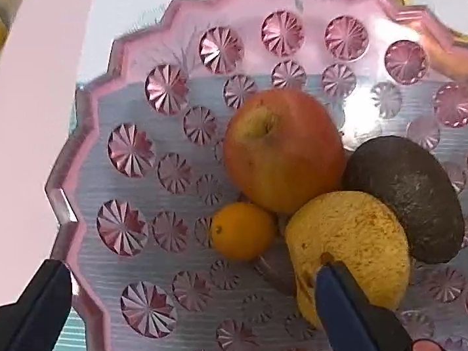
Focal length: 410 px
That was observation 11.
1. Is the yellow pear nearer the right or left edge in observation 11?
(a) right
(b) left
(a)
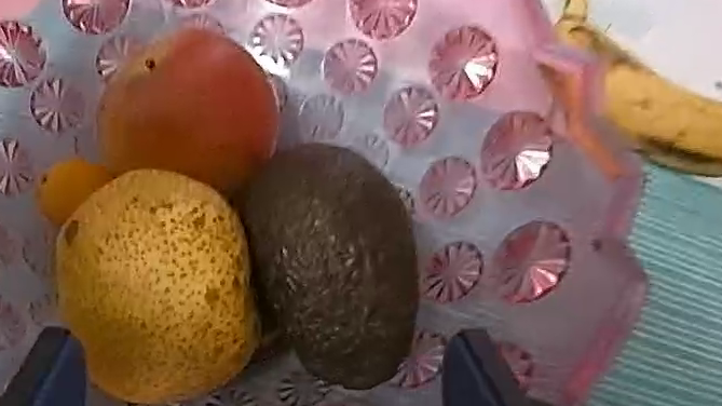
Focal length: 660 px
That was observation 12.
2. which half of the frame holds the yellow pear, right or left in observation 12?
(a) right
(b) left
(b)
